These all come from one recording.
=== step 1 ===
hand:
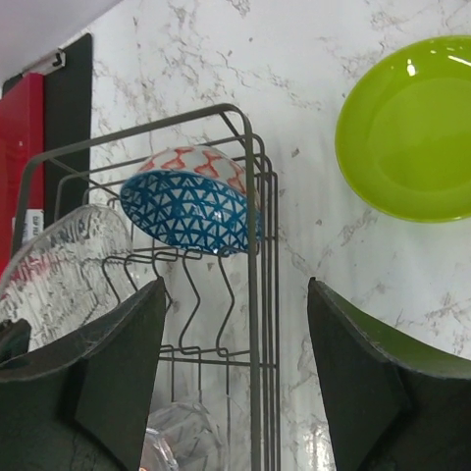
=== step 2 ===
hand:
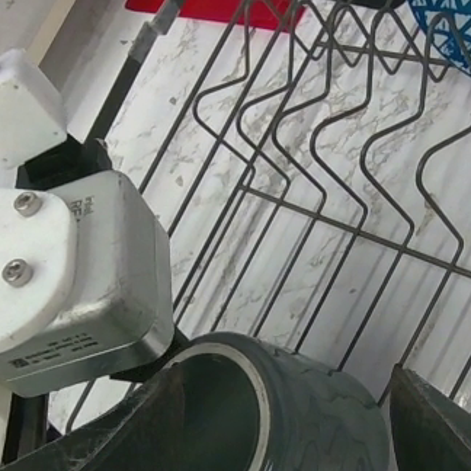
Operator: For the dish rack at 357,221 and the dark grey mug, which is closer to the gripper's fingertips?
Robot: the dark grey mug
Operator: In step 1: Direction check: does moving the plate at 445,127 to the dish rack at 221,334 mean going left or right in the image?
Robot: left
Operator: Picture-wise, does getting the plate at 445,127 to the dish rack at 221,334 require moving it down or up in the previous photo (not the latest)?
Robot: down
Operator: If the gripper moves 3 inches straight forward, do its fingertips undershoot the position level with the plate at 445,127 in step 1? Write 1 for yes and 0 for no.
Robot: 1
